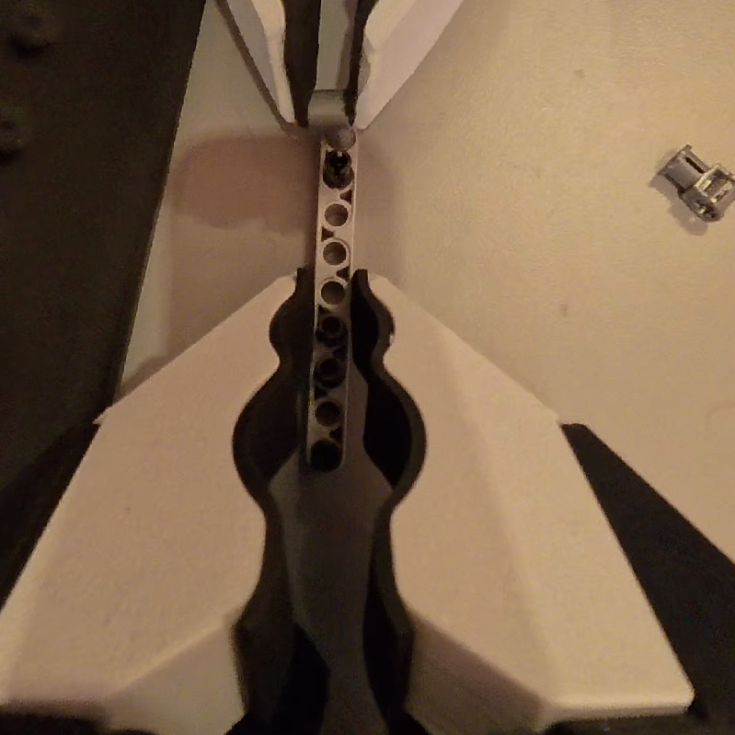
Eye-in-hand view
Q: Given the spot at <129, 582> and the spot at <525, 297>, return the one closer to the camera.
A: The spot at <129, 582>
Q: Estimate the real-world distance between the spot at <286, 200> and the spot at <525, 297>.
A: 5.4 cm
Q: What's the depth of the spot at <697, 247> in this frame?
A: 15.9 cm
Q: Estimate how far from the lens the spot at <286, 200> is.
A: 15.6 cm
